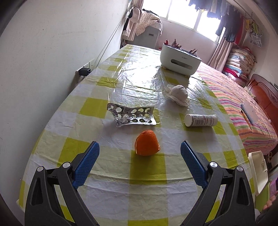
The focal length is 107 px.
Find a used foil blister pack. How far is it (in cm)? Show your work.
Location: (133, 116)
Endpoints: (112, 114), (154, 118)
Span in the image = sqrt((154 - 112)^2 + (118 - 114)^2) = 42 px
Actual span ≈ 8.5 cm
Depth = focal length * actual span / span in the image = 107 * 8.5 / 42 = 21.7 cm
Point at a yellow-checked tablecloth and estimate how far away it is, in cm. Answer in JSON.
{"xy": [121, 191], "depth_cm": 11.6}
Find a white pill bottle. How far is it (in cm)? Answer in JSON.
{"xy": [201, 120], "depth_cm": 21.9}
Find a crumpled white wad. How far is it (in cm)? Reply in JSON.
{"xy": [179, 95], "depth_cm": 26.8}
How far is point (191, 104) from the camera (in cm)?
30.9
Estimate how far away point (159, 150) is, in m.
0.159
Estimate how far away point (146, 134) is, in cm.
14.5
